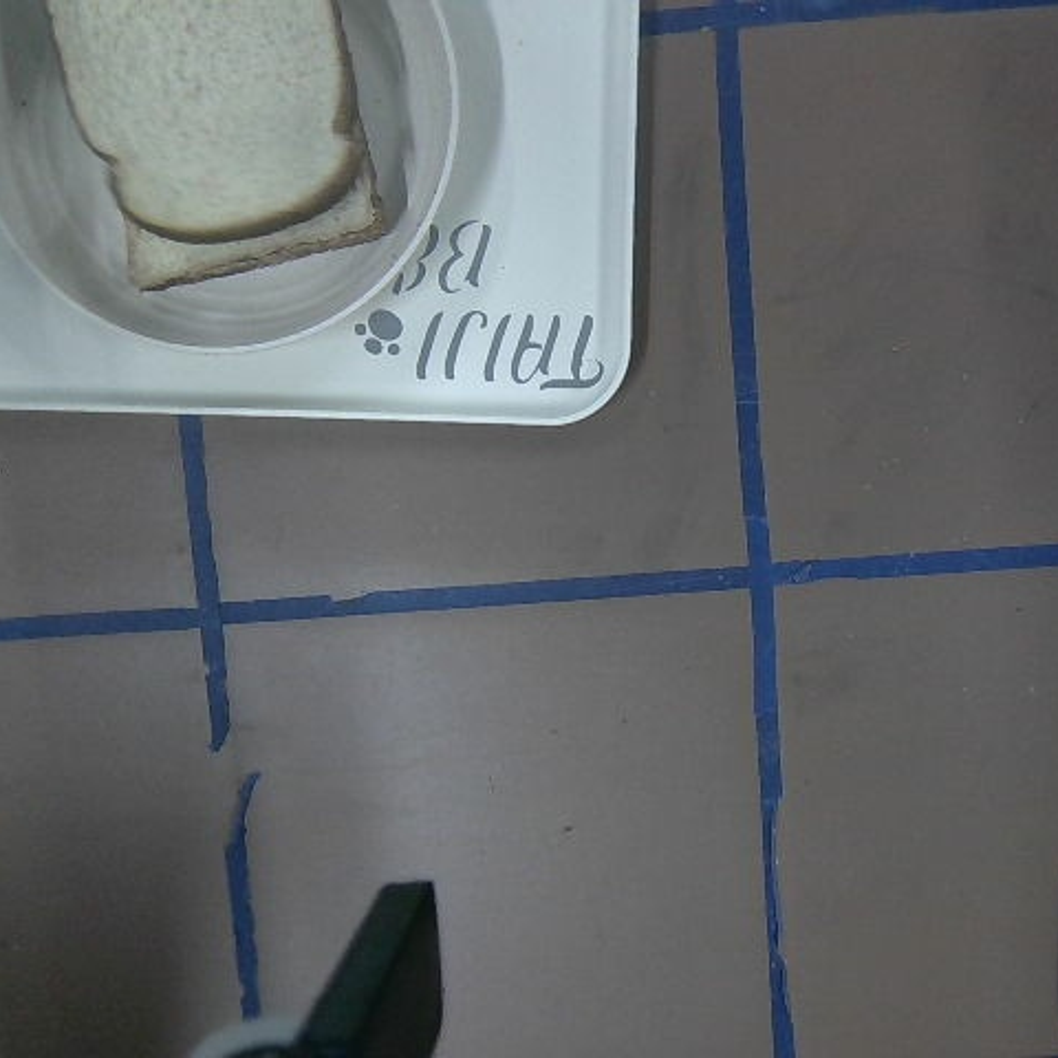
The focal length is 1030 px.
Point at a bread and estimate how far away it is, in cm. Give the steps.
Position in the image: (214, 104)
Endpoints: (78, 121), (355, 121)
Apparent size = 355 − 78 = 277 px
True size ≈ 10.7 cm
Distance from the camera = focal length × true size / apparent size = 1030 × 10.7 / 277 = 39.8 cm
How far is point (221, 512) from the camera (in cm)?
45.1
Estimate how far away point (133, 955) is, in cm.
46.7
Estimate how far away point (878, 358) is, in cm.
44.2
